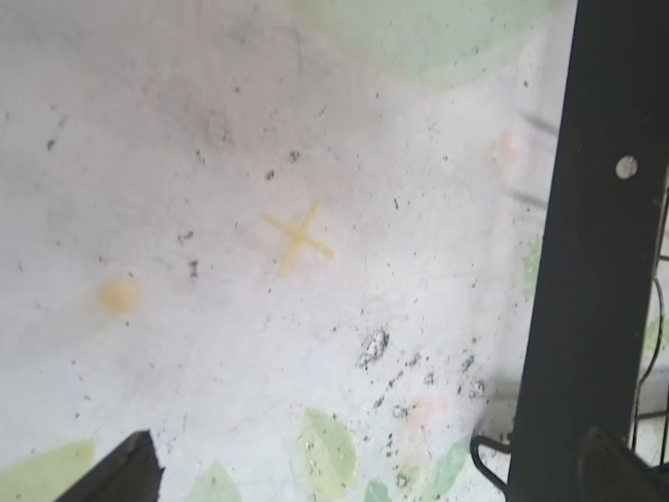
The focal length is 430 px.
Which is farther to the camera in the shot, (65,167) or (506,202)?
(506,202)

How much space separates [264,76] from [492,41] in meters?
0.116

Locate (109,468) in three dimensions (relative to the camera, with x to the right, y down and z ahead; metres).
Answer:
(-0.040, 0.037, 0.087)

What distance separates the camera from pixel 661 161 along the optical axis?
0.149 m

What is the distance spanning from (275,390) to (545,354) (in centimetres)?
11.7

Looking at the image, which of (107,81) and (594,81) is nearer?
(107,81)

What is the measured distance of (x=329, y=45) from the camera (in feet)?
0.545

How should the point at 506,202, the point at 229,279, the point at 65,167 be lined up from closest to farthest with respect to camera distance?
the point at 65,167
the point at 229,279
the point at 506,202

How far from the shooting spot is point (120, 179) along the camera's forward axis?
145mm

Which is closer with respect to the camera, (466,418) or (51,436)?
(51,436)

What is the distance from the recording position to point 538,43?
0.690 feet

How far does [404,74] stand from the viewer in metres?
0.181

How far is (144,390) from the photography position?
158 mm

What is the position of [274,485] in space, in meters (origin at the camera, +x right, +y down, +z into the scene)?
(-0.023, 0.086, 0.184)

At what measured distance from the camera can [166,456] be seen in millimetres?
165

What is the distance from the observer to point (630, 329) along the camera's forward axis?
0.155 meters

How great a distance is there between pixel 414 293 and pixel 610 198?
0.091m

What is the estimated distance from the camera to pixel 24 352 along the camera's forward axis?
0.469 feet

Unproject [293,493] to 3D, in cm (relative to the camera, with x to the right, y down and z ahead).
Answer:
(-1.6, 9.2, 18.8)

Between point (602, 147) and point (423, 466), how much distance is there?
0.528 ft

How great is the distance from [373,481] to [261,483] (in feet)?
0.175

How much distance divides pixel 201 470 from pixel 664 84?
22.0 centimetres

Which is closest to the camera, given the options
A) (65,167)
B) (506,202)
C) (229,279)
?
(65,167)
